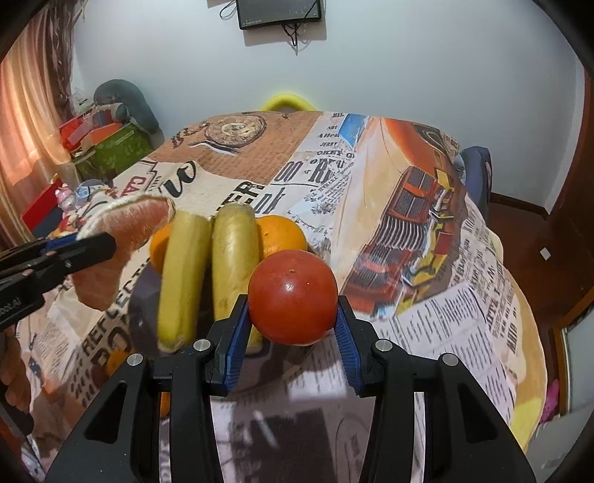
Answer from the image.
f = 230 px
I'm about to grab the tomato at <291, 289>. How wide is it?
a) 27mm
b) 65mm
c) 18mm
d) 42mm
d
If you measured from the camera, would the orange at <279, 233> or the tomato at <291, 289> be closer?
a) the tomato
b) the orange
a
